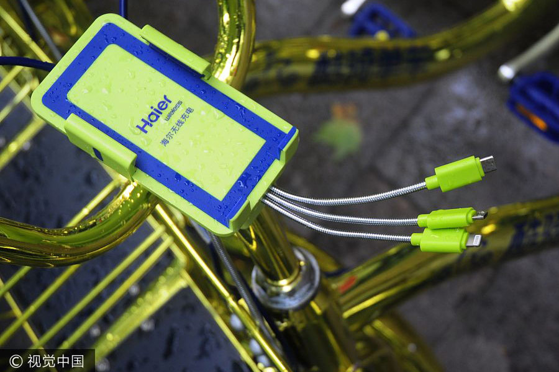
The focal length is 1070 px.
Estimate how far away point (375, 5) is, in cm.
147.0
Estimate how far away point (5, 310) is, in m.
0.853
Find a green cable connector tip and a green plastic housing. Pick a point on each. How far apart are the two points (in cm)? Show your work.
Green cable connector tip: at (445, 240), depth ≈ 64.2 cm
Green plastic housing: at (148, 92), depth ≈ 68.9 cm
Offset in the image plane ≈ 20.5 cm
Depth offset = 68.9 - 64.2 = 4.7 cm
Straight-line distance = √(offset in the image plane² + depth offset²) = √(20.5² + 4.7²) = 21.0 cm
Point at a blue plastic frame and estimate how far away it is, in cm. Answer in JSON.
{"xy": [191, 86], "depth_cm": 69.2}
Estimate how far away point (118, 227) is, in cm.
69.9
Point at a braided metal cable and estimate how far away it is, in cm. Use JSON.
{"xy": [353, 199], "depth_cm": 66.5}
